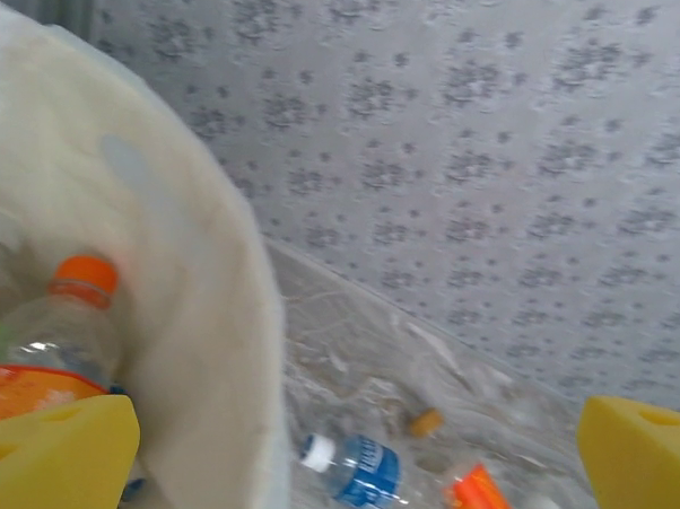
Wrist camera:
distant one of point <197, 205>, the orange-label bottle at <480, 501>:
The orange-label bottle at <480, 501>.
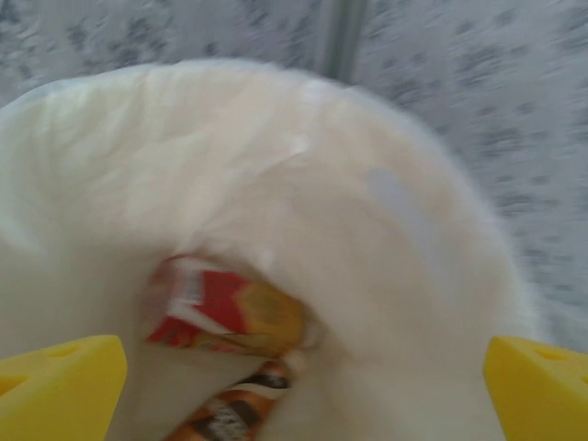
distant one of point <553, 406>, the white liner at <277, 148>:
The white liner at <277, 148>.
